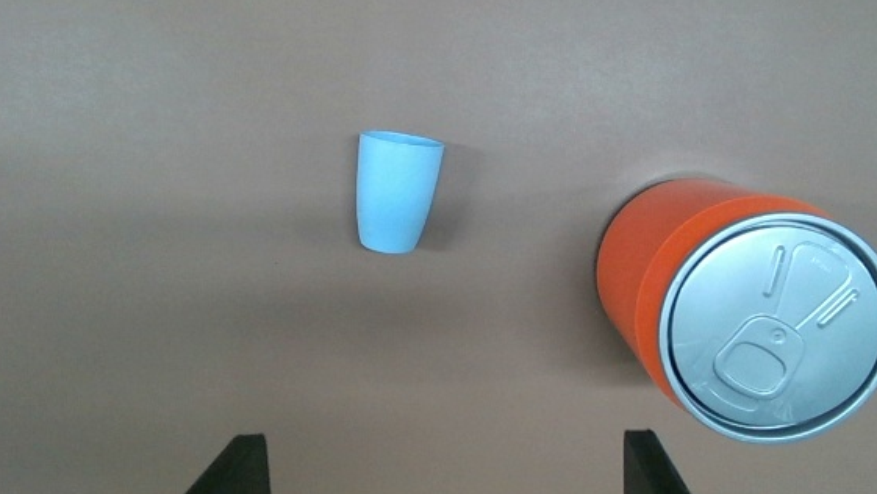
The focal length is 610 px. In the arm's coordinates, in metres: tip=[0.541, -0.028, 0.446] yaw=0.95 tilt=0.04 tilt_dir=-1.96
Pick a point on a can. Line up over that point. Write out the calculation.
Can: at (752, 304)
Going straight down, the gripper lands at: (488, 224)
Gap right in the image: about 0.186 m
Gap up in the image: about -0.029 m
Image right, in the arm's axes = (cos(yaw), sin(yaw)) = (cos(0.95), sin(0.95)) = (0.582, 0.813)
Image up, in the arm's axes = (-sin(yaw), cos(yaw)) = (-0.813, 0.582)
Move = gap right * image right + gap up * image up = 0.186 * (0.582, 0.813) + (-0.029) * (-0.813, 0.582) = (0.132, 0.134) m
New position = tip + move = (0.541, -0.028) + (0.132, 0.134) = (0.673, 0.106) m
Distance to move = sqrt(0.132^2 + 0.134^2) = 0.188 m
Lined up before moving (within 0.02 m)? 0.188 >= 0.02, so no
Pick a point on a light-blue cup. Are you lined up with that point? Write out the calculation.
Light-blue cup: at (397, 163)
Going straight down, the gripper lands at: (488, 224)
Gap right in the image: about -0.080 m
Gap up in the image: about 0.064 m
Image right, in the arm's axes = (cos(yaw), sin(yaw)) = (cos(0.95), sin(0.95)) = (0.582, 0.813)
Image up, in the arm's axes = (-sin(yaw), cos(yaw)) = (-0.813, 0.582)
Move = gap right * image right + gap up * image up = -0.080 * (0.582, 0.813) + 0.064 * (-0.813, 0.582) = (-0.099, -0.028) m
New position = tip + move = (0.541, -0.028) + (-0.099, -0.028) = (0.442, -0.056) m
Distance to move = sqrt((-0.099)^2 + (-0.028)^2) = 0.103 m
Lined up (within 0.02 m)? 0.103 >= 0.02, so no
